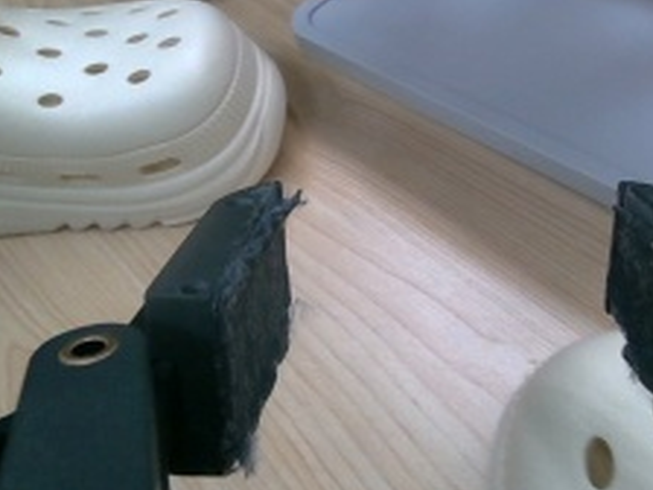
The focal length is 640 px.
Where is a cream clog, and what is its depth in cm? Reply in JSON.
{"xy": [24, 121], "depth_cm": 24.3}
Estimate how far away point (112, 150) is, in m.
0.246
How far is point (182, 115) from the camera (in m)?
0.243
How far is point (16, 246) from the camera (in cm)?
29.1
